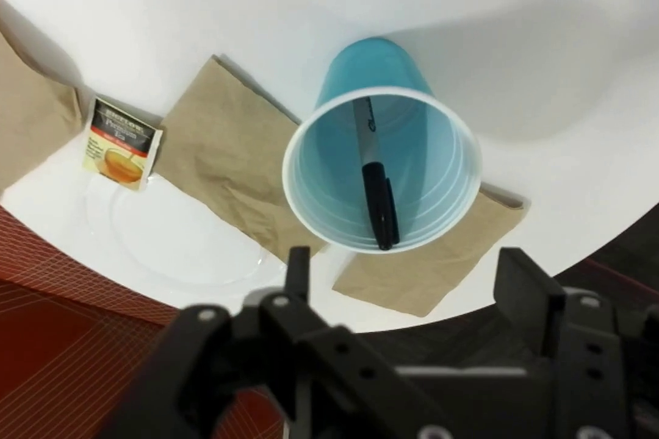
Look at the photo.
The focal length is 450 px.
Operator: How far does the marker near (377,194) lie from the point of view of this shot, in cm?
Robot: around 24.8 centimetres
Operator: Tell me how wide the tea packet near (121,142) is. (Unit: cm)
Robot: around 5.2 centimetres
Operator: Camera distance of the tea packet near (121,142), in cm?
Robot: around 33.4 centimetres
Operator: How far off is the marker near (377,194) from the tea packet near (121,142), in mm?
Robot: around 204 millimetres
